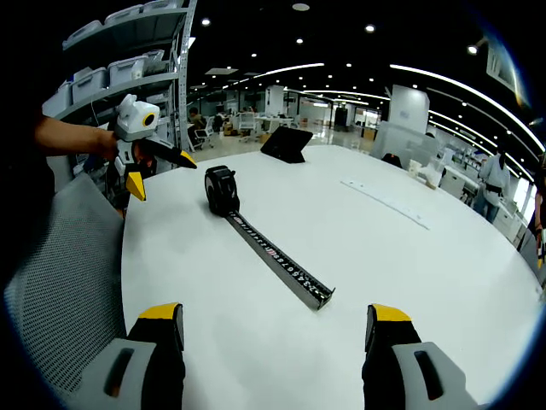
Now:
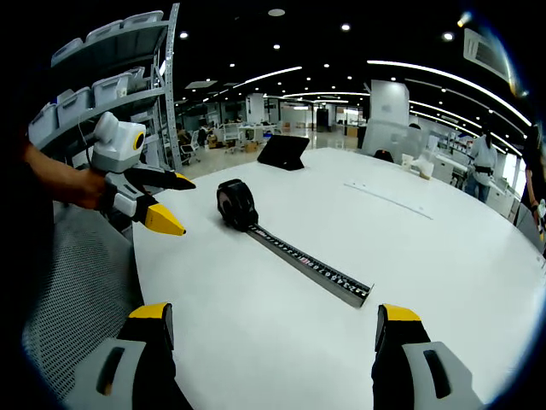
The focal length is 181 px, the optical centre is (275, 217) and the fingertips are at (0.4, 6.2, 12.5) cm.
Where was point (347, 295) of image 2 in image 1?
[305, 294]
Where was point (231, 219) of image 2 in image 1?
[213, 204]
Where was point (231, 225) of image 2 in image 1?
[214, 210]
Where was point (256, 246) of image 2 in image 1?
[231, 232]
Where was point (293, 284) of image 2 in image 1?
[257, 275]
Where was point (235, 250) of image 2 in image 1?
[211, 234]
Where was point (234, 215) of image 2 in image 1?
[215, 200]
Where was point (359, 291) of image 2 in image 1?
[319, 292]
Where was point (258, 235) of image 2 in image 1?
[235, 221]
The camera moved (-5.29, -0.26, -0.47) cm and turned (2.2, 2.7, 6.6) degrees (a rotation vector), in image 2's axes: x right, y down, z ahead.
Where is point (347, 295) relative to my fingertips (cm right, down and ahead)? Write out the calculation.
Match in image 1: (305, 294)
Lens distortion: too large to triangulate
Depth by eye ≈ 20.0 cm
Right of the camera ≈ 9.0 cm
Down from the camera ≈ 9.8 cm
Offset = (right, down, depth) - fingertips = (9.0, 9.8, 20.0) - (0.4, 6.2, 12.5) = (8.6, 3.6, 7.5) cm
Between the fingers? no
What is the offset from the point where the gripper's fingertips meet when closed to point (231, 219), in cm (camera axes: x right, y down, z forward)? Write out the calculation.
Match in image 1: (213, 204)
Lens distortion: too large to triangulate
Depth by eye ≈ 33.9 cm
Right of the camera ≈ -8.5 cm
Down from the camera ≈ 0.5 cm
Offset = (right, down, depth) - fingertips = (-8.5, 0.5, 33.9) - (0.4, 6.2, 12.5) = (-8.9, -5.7, 21.4) cm
Between the fingers? no
